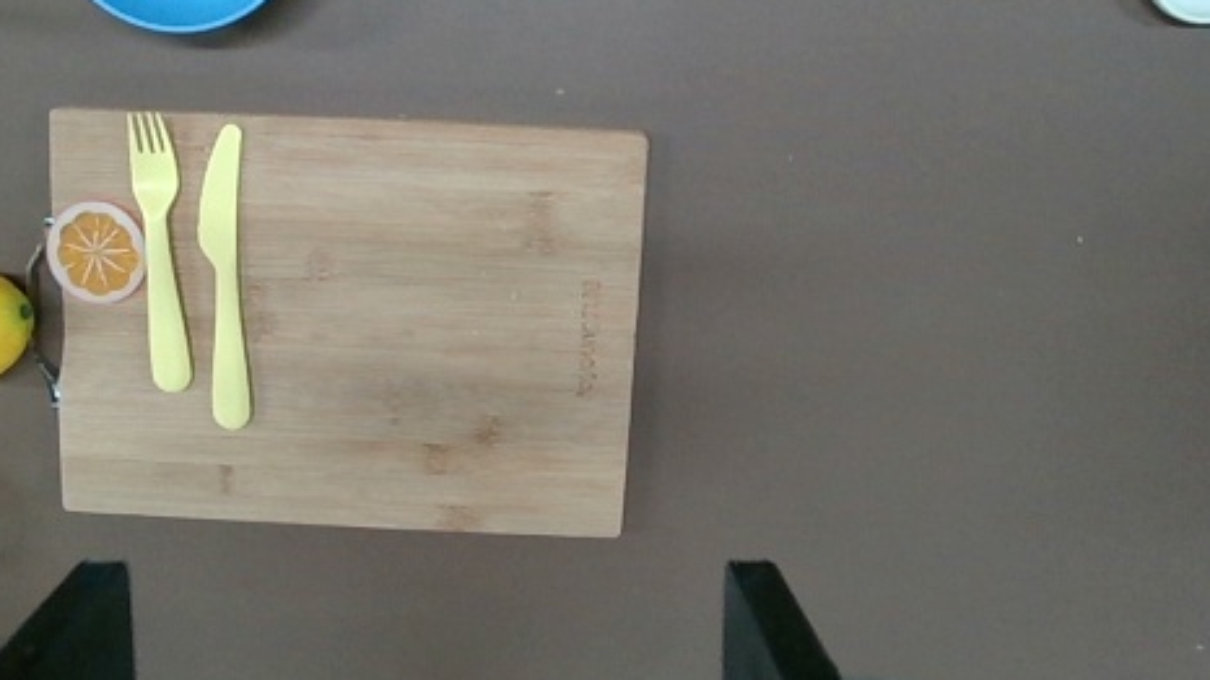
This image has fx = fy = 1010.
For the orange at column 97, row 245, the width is 0.053 metres.
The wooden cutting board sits 0.563 metres from the camera.
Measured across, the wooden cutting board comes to 0.320 metres.
